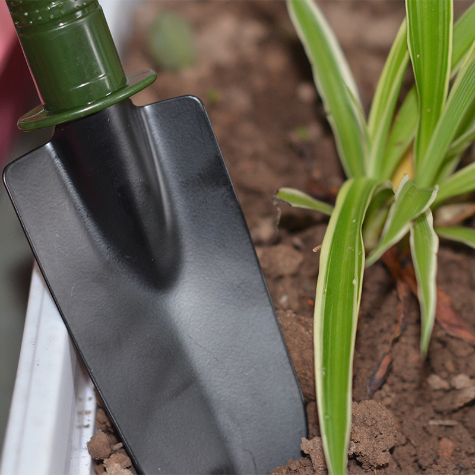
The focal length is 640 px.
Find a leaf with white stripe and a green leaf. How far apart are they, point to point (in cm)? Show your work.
Leaf with white stripe: at (426, 272), depth ≈ 22.4 cm
Green leaf: at (386, 102), depth ≈ 26.9 cm
Gap in the image plane ≈ 6.9 cm
Depth gap = 26.9 - 22.4 = 4.5 cm
Total distance = √(gap in the image plane² + depth gap²) = √(6.9² + 4.5²) = 8.2 cm
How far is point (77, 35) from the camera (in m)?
0.223
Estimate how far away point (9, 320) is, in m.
0.249
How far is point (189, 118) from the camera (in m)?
0.263
